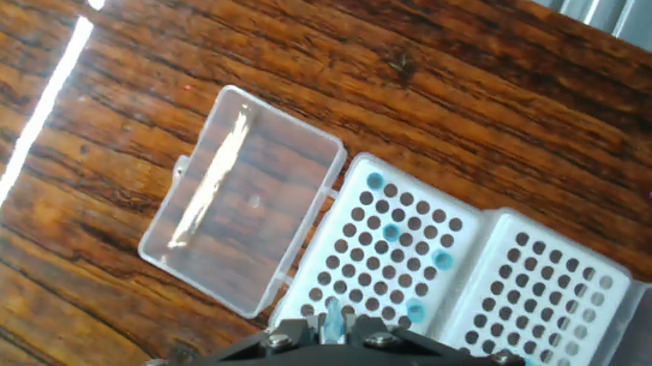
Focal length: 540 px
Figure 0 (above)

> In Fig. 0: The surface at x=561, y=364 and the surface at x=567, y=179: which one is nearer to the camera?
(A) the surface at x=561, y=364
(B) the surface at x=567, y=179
(A) the surface at x=561, y=364
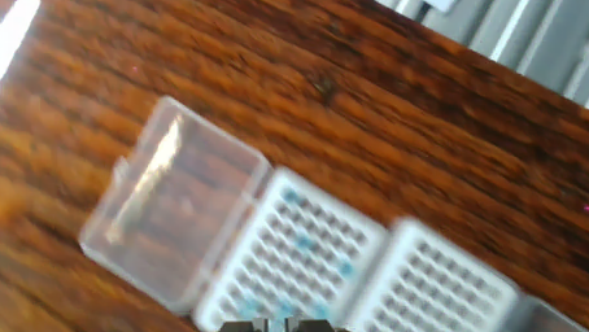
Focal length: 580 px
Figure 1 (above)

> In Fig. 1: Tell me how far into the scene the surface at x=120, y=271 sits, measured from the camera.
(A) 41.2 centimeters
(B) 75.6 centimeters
(A) 41.2 centimeters
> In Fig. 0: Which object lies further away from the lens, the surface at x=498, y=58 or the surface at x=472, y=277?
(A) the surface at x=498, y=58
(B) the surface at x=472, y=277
(A) the surface at x=498, y=58
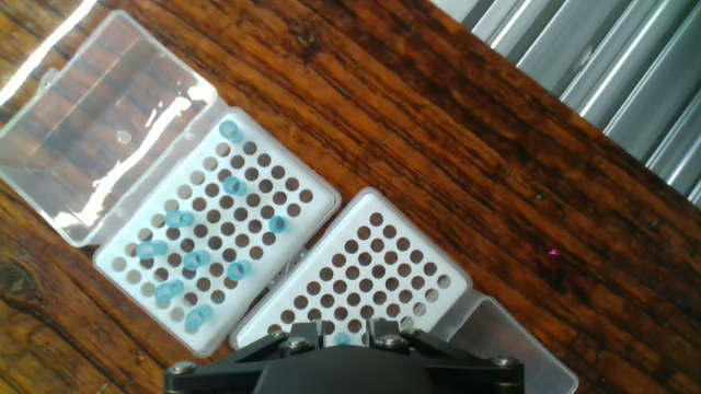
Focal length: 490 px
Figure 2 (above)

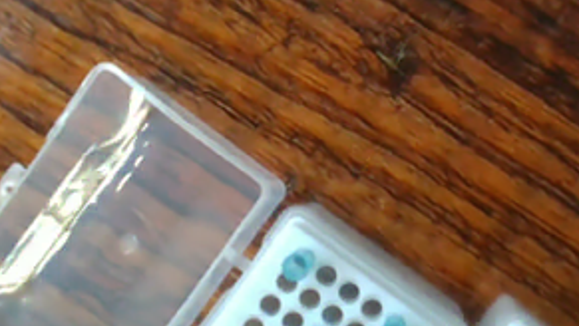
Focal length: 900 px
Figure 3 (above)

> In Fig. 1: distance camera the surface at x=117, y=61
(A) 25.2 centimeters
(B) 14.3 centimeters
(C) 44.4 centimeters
(C) 44.4 centimeters
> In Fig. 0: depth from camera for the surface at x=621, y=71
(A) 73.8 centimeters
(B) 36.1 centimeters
(B) 36.1 centimeters
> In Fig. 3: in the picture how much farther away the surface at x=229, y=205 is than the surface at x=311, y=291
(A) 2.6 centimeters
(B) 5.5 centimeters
(B) 5.5 centimeters
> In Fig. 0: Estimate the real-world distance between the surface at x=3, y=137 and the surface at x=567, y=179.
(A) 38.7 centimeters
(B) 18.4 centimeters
(A) 38.7 centimeters
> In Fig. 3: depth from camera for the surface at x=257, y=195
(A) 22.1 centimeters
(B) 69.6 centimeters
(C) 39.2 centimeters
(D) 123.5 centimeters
(C) 39.2 centimeters
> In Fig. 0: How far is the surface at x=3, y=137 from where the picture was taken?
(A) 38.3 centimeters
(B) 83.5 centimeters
(A) 38.3 centimeters
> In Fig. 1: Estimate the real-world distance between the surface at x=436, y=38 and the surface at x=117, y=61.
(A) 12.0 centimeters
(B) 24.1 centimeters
(B) 24.1 centimeters
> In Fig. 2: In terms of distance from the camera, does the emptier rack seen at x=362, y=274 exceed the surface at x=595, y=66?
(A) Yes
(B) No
(B) No
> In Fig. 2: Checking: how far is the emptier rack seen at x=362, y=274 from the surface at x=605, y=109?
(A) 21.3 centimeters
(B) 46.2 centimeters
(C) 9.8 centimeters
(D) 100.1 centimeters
(A) 21.3 centimeters
